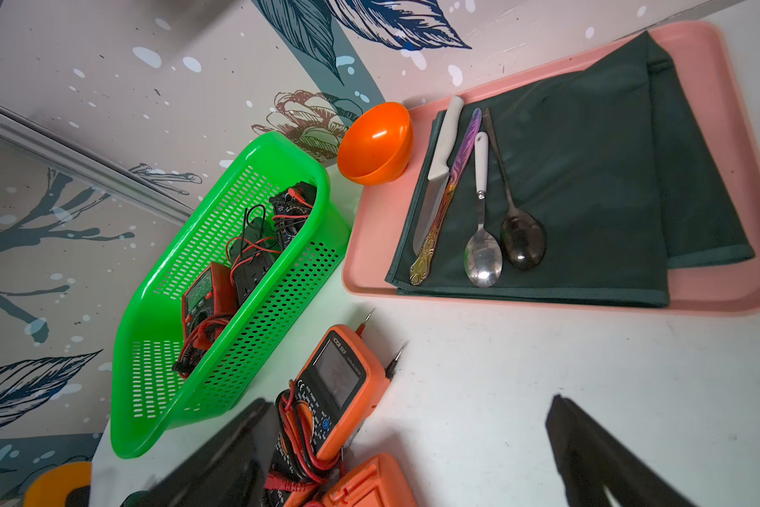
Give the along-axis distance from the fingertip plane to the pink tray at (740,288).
10.1 cm
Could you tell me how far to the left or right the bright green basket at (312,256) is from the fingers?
Left: 11.7 cm
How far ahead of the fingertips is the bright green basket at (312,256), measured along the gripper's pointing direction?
23.6 cm
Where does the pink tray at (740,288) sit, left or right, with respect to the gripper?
Right
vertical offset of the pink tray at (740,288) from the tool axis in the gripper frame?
Down: 2.1 cm
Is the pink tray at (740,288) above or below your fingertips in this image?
Above
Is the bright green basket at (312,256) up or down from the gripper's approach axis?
Down
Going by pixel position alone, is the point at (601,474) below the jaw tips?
Yes
